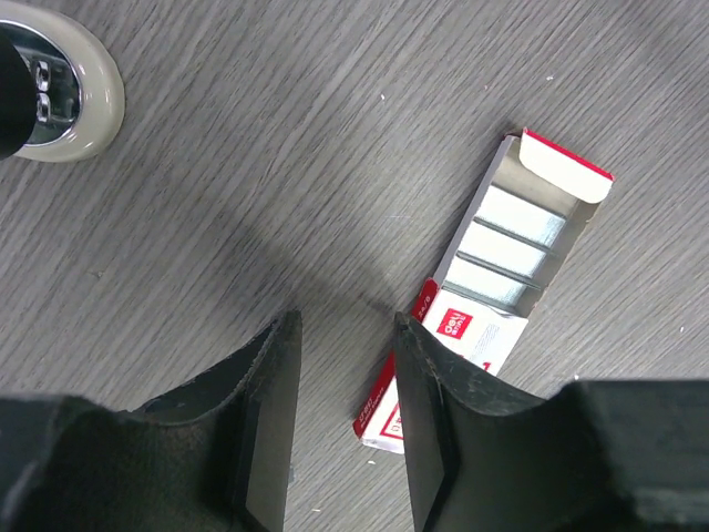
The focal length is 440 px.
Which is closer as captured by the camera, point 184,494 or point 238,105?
point 184,494

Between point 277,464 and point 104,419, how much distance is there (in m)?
0.071

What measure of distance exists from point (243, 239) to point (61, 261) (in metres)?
0.055

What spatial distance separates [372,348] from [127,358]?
0.086 meters

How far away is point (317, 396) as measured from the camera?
0.167 metres

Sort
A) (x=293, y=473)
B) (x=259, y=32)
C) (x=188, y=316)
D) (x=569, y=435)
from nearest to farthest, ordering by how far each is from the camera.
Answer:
(x=569, y=435) < (x=259, y=32) < (x=188, y=316) < (x=293, y=473)

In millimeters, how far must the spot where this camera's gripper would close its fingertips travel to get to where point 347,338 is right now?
12

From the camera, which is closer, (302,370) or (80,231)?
(80,231)

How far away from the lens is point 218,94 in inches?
4.77

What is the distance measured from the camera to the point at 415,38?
4.87 inches

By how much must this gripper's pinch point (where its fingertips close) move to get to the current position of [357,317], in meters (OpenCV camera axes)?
(0.004, -0.001, 0.007)

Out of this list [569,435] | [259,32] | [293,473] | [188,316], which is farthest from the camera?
[293,473]

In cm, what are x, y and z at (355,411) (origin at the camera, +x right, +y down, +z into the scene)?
(0.0, 5.7, 17.3)

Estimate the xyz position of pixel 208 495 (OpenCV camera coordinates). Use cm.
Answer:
(-2.0, 3.2, 6.0)

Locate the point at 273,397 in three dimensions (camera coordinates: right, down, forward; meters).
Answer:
(-0.018, 0.028, 0.095)

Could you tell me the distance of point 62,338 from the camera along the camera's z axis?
14.2 centimetres

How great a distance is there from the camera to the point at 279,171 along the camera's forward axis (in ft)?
0.433

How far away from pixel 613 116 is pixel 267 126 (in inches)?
4.42

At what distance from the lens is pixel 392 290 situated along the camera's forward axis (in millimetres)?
154

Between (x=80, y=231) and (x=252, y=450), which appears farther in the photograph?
(x=80, y=231)

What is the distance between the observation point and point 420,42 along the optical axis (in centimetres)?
12.4

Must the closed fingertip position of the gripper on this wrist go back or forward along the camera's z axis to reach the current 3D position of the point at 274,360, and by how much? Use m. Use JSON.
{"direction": "back", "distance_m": 0.049}

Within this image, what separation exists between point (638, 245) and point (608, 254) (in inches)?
0.49

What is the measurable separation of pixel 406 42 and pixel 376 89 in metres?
0.015

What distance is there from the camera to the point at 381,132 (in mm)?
132

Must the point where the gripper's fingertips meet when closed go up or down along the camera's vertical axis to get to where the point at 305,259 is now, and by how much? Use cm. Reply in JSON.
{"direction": "up", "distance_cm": 2.1}

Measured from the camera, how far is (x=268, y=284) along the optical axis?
0.146 metres
